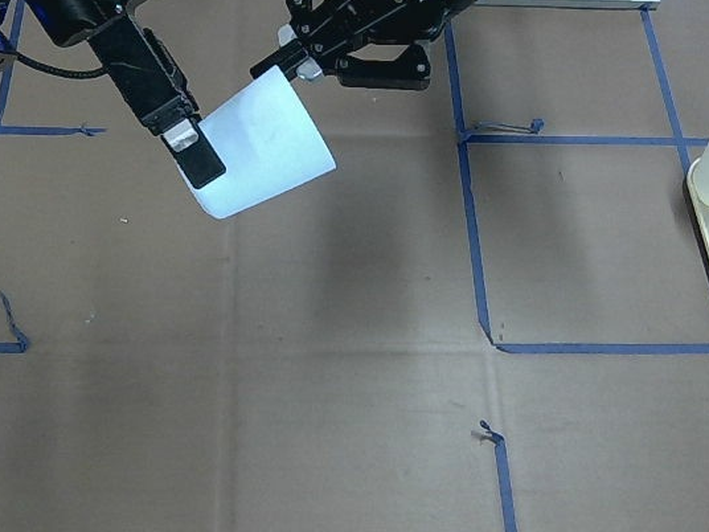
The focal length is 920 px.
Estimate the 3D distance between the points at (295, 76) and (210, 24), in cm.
49.1
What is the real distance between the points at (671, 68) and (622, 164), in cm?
14.9
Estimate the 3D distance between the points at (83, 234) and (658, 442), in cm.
57.1
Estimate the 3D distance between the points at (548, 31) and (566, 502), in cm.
53.6
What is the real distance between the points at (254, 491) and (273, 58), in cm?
39.7
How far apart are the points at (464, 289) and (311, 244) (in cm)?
15.6
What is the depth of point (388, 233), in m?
0.921
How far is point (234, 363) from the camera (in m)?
0.844
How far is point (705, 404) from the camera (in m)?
0.849
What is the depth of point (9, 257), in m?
0.893
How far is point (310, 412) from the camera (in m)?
0.828
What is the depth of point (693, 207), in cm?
94.7
